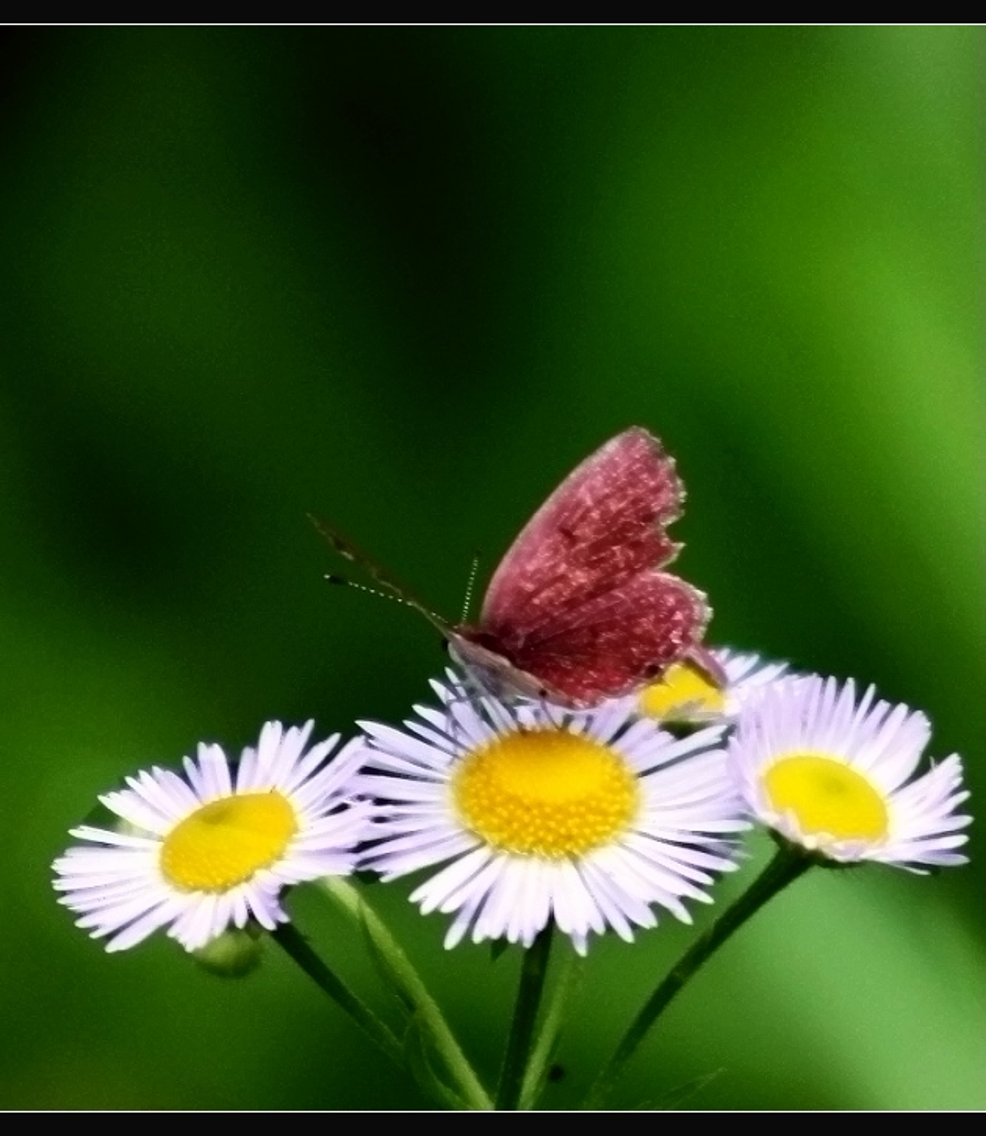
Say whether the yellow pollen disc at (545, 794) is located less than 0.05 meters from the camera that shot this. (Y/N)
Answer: N.
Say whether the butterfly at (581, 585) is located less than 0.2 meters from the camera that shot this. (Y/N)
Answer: Y.
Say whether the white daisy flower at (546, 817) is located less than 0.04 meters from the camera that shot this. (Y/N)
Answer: N.
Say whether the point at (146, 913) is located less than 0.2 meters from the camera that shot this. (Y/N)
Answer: Y.
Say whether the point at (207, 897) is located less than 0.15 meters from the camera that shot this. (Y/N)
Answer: Y.
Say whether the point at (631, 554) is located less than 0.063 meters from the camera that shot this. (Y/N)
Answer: N.
